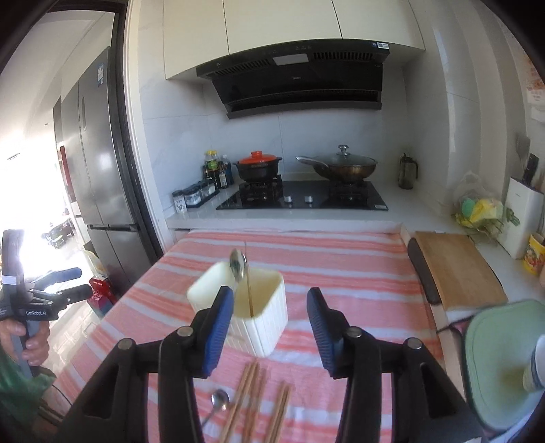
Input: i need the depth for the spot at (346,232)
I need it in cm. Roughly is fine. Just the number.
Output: 73
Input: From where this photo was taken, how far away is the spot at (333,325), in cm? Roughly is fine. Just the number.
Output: 8
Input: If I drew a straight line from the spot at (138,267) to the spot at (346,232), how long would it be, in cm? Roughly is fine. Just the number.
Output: 122
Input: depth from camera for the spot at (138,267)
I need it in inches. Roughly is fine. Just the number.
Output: 45
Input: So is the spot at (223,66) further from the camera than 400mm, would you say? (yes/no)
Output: yes
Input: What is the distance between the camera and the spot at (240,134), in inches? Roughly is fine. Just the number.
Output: 48
